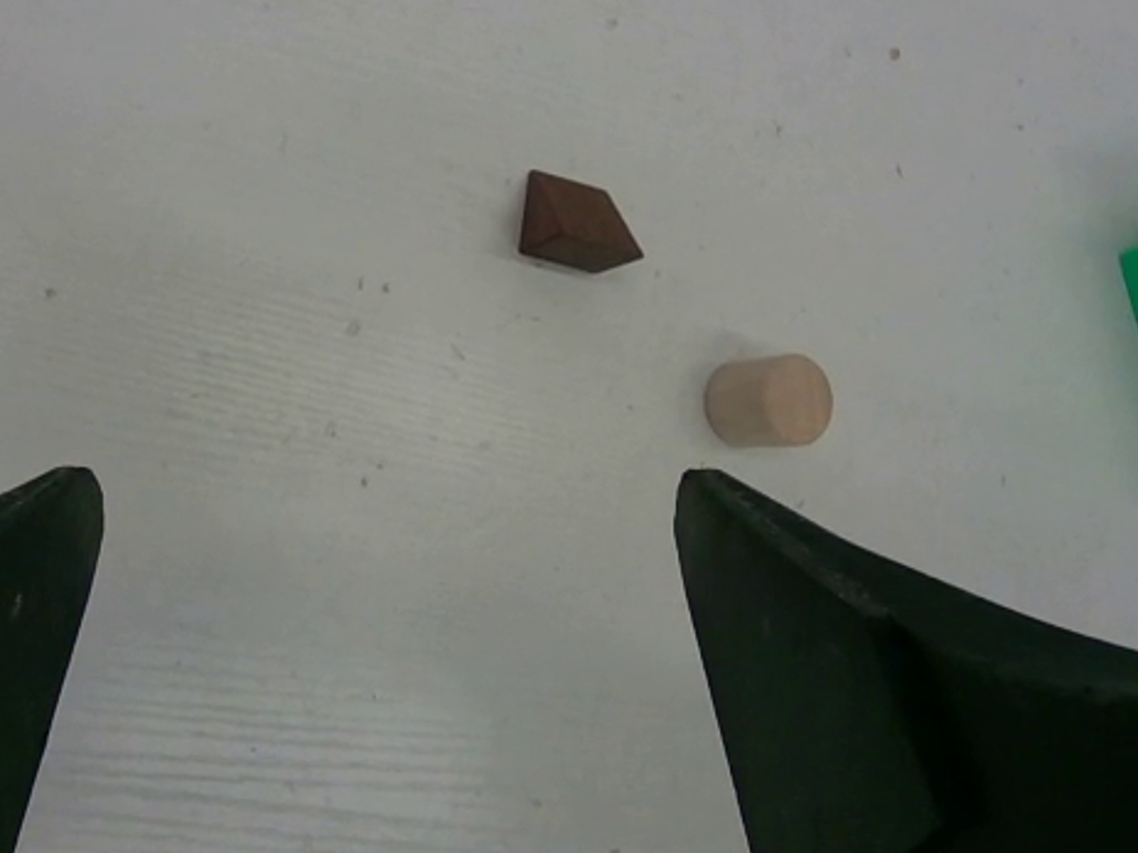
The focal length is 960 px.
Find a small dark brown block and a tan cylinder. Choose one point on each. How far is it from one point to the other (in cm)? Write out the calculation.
Small dark brown block: pixel (576, 224), depth ≈ 29.5 cm
Tan cylinder: pixel (765, 399), depth ≈ 30.2 cm
Difference across the image ≈ 8.1 cm
Depth difference = 30.2 − 29.5 = 0.7 cm
Total distance = √(difference across the image² + depth difference²) = √(8.1² + 0.7²) = 8.1 cm
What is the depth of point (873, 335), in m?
0.356
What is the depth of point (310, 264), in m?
0.281
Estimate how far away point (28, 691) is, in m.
0.126
